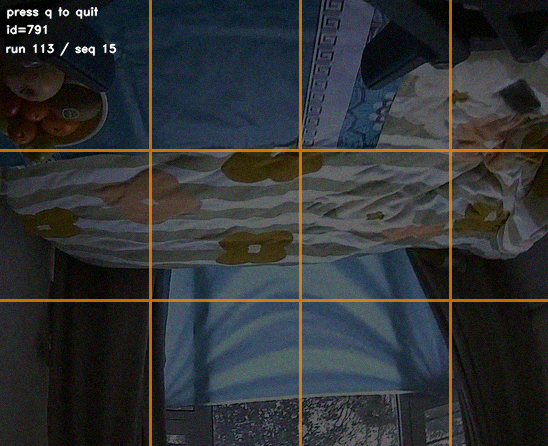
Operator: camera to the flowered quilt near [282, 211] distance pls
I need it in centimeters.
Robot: 119.2 centimetres
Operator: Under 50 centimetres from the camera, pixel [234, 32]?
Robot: yes
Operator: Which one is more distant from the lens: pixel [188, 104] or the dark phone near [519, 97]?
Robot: the dark phone near [519, 97]
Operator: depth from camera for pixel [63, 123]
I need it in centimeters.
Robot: 42.5 centimetres
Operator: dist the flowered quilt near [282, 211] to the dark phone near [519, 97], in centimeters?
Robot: 76.5 centimetres
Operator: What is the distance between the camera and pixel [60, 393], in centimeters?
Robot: 133.9 centimetres
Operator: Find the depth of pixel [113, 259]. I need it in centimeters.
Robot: 141.6 centimetres
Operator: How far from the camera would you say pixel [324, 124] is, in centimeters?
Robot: 54.9 centimetres
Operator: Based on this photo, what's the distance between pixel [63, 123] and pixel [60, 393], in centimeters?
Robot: 140.9 centimetres
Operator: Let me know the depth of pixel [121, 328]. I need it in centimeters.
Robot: 150.6 centimetres
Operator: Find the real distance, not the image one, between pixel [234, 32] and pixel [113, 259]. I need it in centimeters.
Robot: 123.6 centimetres
